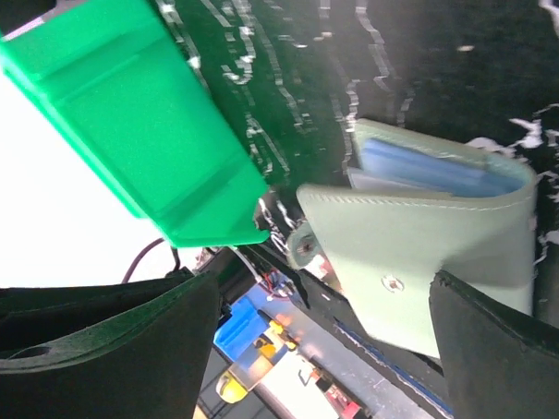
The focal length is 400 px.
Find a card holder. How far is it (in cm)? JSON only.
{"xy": [394, 233], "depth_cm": 13.9}
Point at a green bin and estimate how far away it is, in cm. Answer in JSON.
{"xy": [95, 65], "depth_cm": 20.5}
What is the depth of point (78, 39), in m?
0.201
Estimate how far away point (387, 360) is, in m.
0.395
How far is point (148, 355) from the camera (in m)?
0.089
